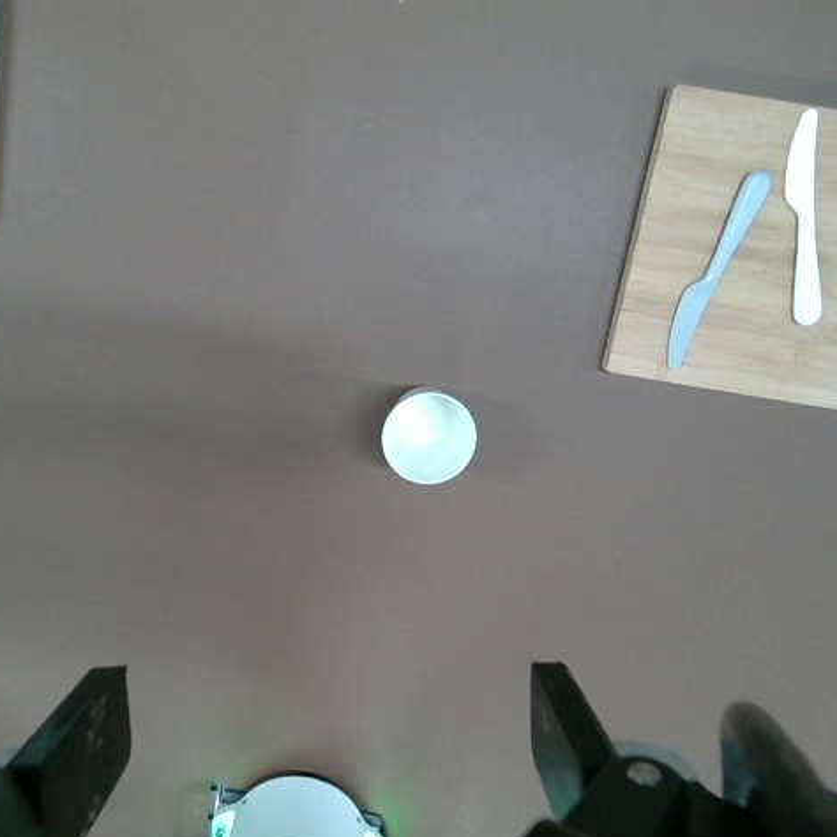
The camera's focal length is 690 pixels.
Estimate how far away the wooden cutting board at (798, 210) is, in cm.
57.0
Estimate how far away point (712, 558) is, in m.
0.657
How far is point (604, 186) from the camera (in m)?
0.579
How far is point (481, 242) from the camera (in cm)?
59.4
